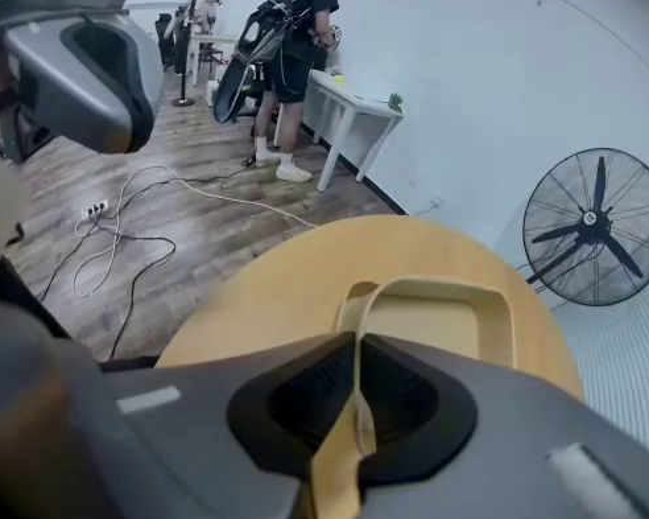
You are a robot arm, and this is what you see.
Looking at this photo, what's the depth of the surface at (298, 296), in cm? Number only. 25.8
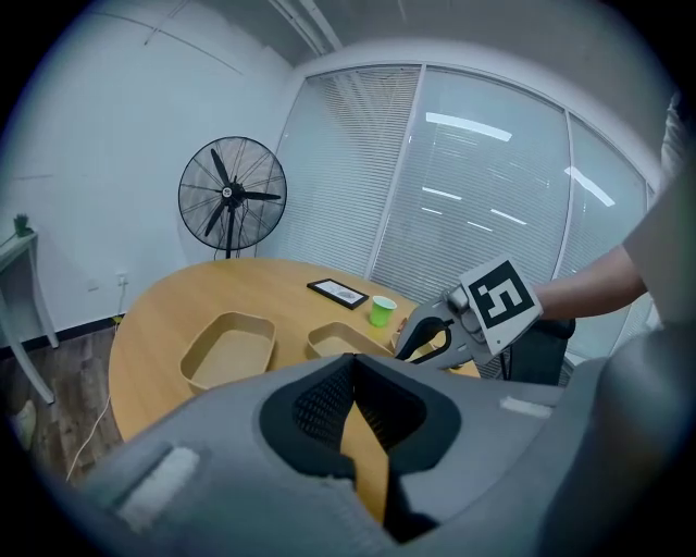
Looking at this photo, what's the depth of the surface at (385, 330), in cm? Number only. 45.8
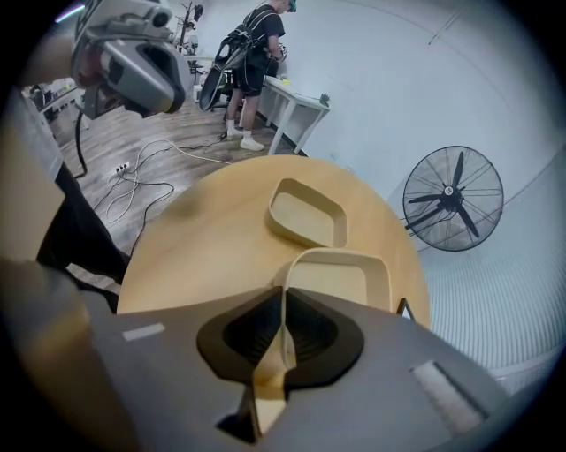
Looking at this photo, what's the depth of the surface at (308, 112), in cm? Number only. 140.2
